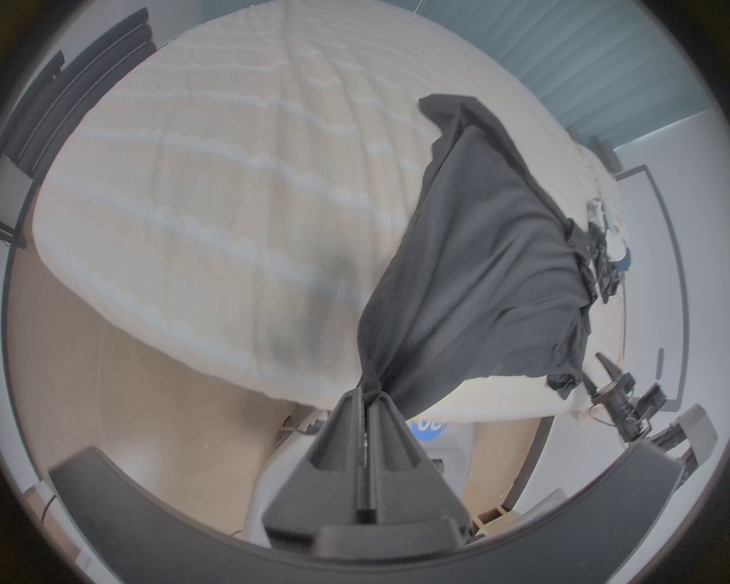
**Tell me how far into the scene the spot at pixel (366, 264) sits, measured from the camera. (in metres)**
Its depth is about 0.158 metres.

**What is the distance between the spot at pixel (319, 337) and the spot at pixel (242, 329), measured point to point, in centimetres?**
I get 5.7 centimetres.

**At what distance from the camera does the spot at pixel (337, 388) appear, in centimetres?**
Looks like 14.6 centimetres.

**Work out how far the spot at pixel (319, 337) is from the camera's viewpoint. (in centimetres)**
14.2 centimetres or so.

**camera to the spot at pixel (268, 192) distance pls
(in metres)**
Close to 0.138 metres.

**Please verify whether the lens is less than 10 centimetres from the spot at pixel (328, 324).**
No

